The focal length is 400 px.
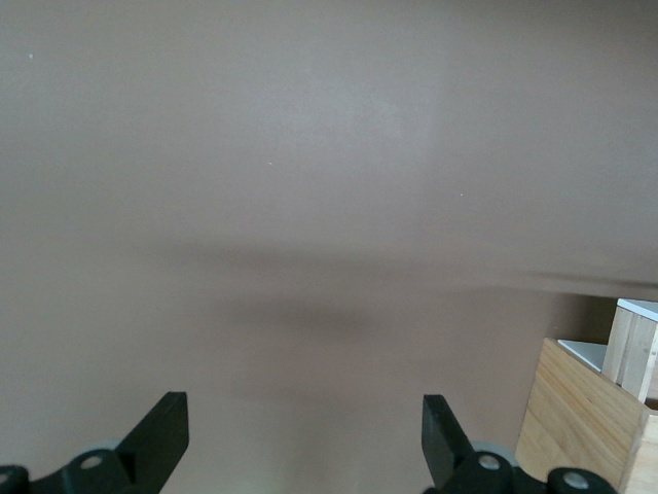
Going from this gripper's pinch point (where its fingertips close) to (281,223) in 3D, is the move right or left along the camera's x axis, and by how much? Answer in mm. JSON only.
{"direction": "left", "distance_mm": 63}

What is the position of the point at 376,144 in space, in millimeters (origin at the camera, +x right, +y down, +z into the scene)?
(62, -149, 554)

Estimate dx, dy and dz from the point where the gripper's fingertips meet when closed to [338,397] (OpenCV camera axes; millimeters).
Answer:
(21, 168, 464)

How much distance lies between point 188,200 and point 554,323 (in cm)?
58.2

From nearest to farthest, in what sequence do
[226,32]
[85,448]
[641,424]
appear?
[641,424], [226,32], [85,448]

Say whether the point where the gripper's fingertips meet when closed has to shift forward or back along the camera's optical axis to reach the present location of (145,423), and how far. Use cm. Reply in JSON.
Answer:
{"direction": "back", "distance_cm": 3.9}

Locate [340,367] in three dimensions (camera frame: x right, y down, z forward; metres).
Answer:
(0.013, 0.180, 0.618)

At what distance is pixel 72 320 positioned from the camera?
1.932 ft

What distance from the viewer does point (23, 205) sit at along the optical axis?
21.82 inches

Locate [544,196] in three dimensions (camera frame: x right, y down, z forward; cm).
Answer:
(30.9, -8.1, 57.7)

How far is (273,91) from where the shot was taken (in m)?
0.536

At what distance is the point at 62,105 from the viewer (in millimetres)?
530

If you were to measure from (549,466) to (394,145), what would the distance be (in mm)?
508

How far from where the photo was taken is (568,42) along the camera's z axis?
0.536 metres

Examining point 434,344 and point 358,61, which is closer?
point 358,61

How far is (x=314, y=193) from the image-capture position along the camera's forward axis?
56.5 cm

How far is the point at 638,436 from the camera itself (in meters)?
0.431

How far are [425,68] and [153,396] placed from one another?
2.060 ft

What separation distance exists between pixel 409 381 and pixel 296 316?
0.207 metres

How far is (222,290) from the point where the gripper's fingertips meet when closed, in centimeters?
45.0

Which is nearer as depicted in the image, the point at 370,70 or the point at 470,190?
the point at 370,70

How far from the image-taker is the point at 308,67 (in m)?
0.531

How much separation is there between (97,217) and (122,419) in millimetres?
319

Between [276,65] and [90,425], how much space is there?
24.14 inches

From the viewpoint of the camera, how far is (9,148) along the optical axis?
53.9 cm

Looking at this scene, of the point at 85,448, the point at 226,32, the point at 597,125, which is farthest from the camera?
the point at 85,448
